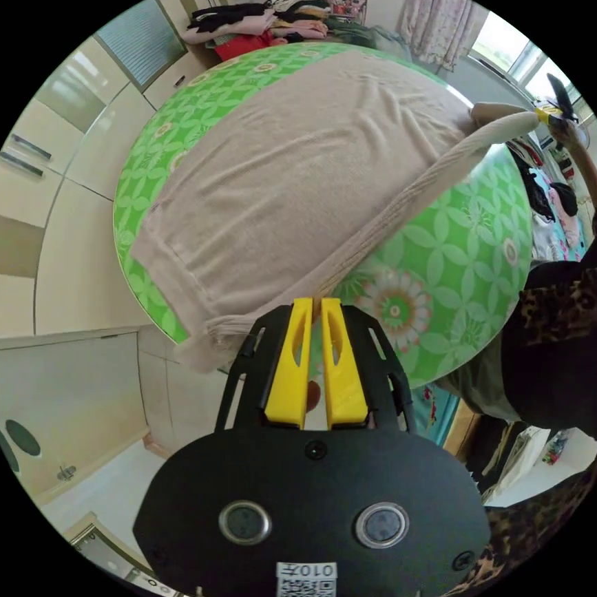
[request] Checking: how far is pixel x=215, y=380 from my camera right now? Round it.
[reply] 1.12 metres
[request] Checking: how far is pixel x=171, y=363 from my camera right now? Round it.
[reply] 1.14 metres
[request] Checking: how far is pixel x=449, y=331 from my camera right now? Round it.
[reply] 0.24 metres
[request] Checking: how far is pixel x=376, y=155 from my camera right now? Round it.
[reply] 0.25 metres
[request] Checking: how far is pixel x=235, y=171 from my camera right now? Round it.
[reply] 0.26 metres
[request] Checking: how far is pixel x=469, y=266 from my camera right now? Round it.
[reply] 0.24 metres
